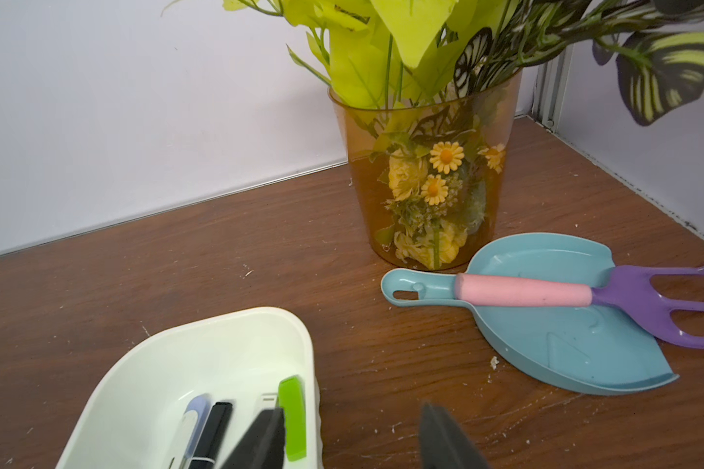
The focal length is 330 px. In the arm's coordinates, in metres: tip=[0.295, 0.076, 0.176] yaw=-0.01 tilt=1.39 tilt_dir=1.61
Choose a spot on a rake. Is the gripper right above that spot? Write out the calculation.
Rake: at (645, 296)
Spot straight below the gripper: below the picture
Error right in the picture ≈ 0.215 m
Error up in the picture ≈ 0.143 m
Picture right, in the arm's axes = (cos(yaw), sin(yaw)) = (cos(-0.01), sin(-0.01)) = (1.000, -0.010)
Picture up, in the arm's axes = (-sin(yaw), cos(yaw)) = (0.010, 1.000)
Move = error right · picture right + error up · picture up = 0.215 · (1.000, -0.010) + 0.143 · (0.010, 1.000) = (0.216, 0.141) m
Target = tip + move = (0.295, 0.076) + (0.216, 0.141) = (0.511, 0.217) m
Distance to move = √(0.216² + 0.141²) = 0.258 m
Lined up (within 0.02 m)? 0.258 ≥ 0.02, so no
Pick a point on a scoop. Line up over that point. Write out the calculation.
Scoop: at (565, 342)
Spot straight below the gripper: below the picture
Error right in the picture ≈ 0.143 m
Error up in the picture ≈ 0.118 m
Picture right, in the arm's axes = (cos(yaw), sin(yaw)) = (cos(-0.01), sin(-0.01)) = (1.000, -0.010)
Picture up, in the arm's axes = (-sin(yaw), cos(yaw)) = (0.010, 1.000)
Move = error right · picture right + error up · picture up = 0.143 · (1.000, -0.010) + 0.118 · (0.010, 1.000) = (0.144, 0.117) m
Target = tip + move = (0.295, 0.076) + (0.144, 0.117) = (0.439, 0.193) m
Distance to move = √(0.144² + 0.117²) = 0.186 m
Lined up to begin with (within 0.02 m)? 0.186 ≥ 0.02, so no
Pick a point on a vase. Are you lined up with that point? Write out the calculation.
Vase: at (427, 189)
Spot straight below the gripper: below the picture
Error right in the picture ≈ 0.062 m
Error up in the picture ≈ 0.211 m
Picture right, in the arm's axes = (cos(yaw), sin(yaw)) = (cos(-0.01), sin(-0.01)) = (1.000, -0.010)
Picture up, in the arm's axes = (-sin(yaw), cos(yaw)) = (0.010, 1.000)
Move = error right · picture right + error up · picture up = 0.062 · (1.000, -0.010) + 0.211 · (0.010, 1.000) = (0.064, 0.210) m
Target = tip + move = (0.295, 0.076) + (0.064, 0.210) = (0.359, 0.286) m
Distance to move = √(0.064² + 0.210²) = 0.220 m
Lined up (within 0.02 m)? 0.220 ≥ 0.02, so no
